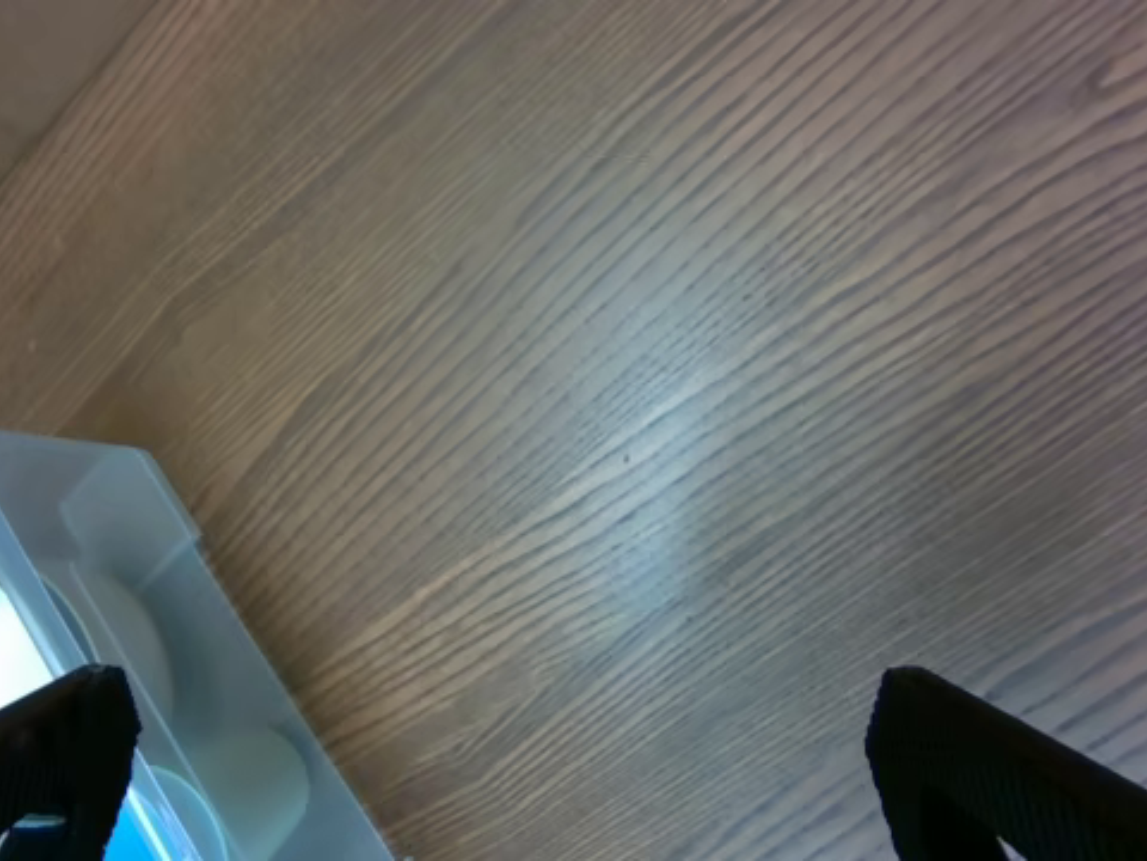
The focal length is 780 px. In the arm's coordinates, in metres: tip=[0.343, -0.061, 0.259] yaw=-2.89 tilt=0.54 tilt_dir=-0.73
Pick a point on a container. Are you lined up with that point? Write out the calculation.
Container: pixel (58, 513)
Spot straight below the gripper: (682, 514)
Error right in the image ≈ -0.290 m
Error up in the image ≈ -0.004 m
Image right, in the arm's axes = (cos(yaw), sin(yaw)) = (cos(-2.89), sin(-2.89)) = (-0.969, -0.249)
Image up, in the arm's axes = (-sin(yaw), cos(yaw)) = (0.249, -0.969)
Move = error right * image right + error up * image up = -0.290 * (-0.969, -0.249) + (-0.004) * (0.249, -0.969) = (0.280, 0.076) m
Target = tip + move = (0.343, -0.061) + (0.280, 0.076) = (0.623, 0.015) m
Distance to move = sqrt(0.280^2 + 0.076^2) = 0.290 m
Lined up (within 0.02 m)? 0.290 >= 0.02, so no
